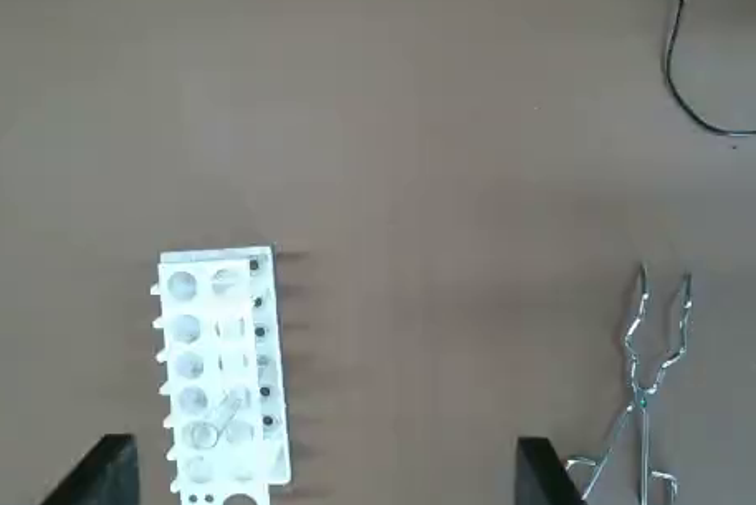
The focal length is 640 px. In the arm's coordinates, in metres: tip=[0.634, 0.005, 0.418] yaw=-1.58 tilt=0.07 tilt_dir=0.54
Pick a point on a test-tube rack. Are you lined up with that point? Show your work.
Test-tube rack: at (222, 384)
Where the gripper would land: (380, 260)
Error right in the image: about -0.119 m
Error up in the image: about -0.085 m
Image right, in the arm's axes = (cos(yaw), sin(yaw)) = (cos(-1.58), sin(-1.58)) = (-0.009, -1.000)
Image up, in the arm's axes = (-sin(yaw), cos(yaw)) = (1.000, -0.009)
Move = error right * image right + error up * image up = -0.119 * (-0.009, -1.000) + (-0.085) * (1.000, -0.009) = (-0.084, 0.120) m
Target = tip + move = (0.634, 0.005) + (-0.084, 0.120) = (0.550, 0.125) m
Distance to move = sqrt((-0.084)^2 + 0.120^2) = 0.146 m
Lined up (within 0.02 m)? 0.146 >= 0.02, so no
